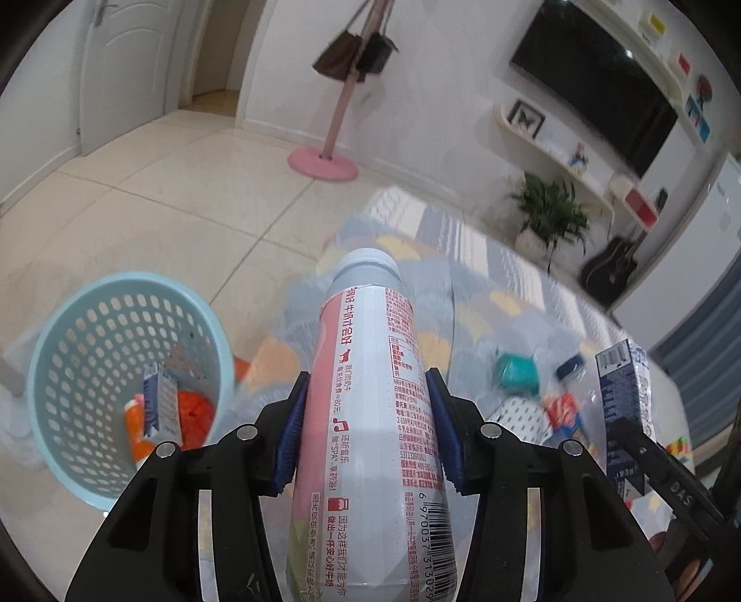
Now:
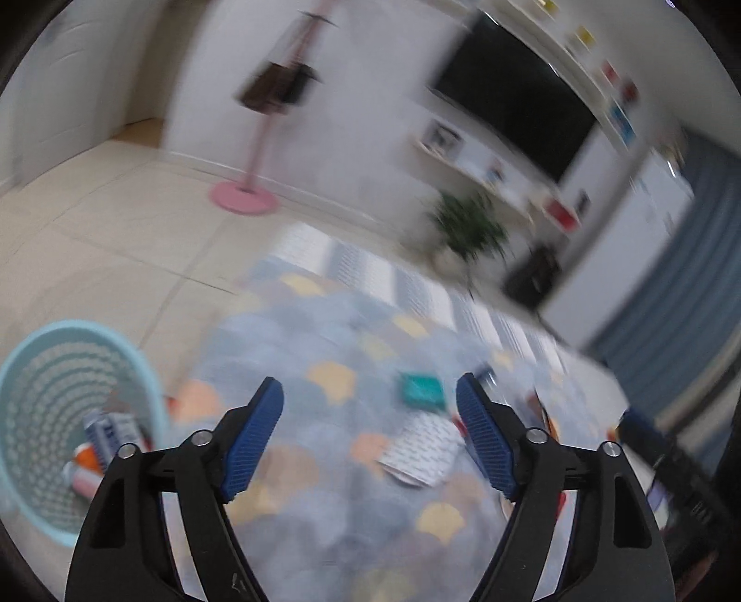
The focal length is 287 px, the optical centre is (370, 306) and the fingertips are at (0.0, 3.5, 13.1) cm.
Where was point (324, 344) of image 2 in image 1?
[421, 312]
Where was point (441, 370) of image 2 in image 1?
[535, 353]
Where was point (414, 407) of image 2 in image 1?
[509, 391]
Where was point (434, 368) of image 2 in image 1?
[529, 350]
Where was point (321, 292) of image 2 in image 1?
[417, 257]
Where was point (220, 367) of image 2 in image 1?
[298, 328]
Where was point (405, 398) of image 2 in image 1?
[502, 380]
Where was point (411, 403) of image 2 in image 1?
[507, 385]
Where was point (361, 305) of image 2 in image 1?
[459, 275]
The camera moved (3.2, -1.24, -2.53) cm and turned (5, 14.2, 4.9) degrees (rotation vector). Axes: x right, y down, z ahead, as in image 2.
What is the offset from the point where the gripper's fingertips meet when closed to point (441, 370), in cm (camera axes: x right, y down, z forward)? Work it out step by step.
Match in image 1: (535, 353)
Lens distortion: too large to triangulate
Depth: about 36.9 cm
Right of the camera: about 9.5 cm
Down from the camera: about 8.6 cm
From the fingertips = (right, down, depth) - fingertips = (9.5, 8.6, 36.9) - (0.0, 3.5, 13.1) = (9.5, 5.1, 23.8) cm
Would closing now pinch that exact spot? no
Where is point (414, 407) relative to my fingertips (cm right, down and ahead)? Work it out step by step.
Match in image 1: (509, 391)
Lens distortion: too large to triangulate
Depth: about 29.7 cm
Right of the camera: about 4.8 cm
Down from the camera: about 11.1 cm
From the fingertips = (right, down, depth) - fingertips = (4.8, 11.1, 29.7) - (0.0, 3.5, 13.1) = (4.8, 7.6, 16.6) cm
Would closing now pinch that exact spot? no
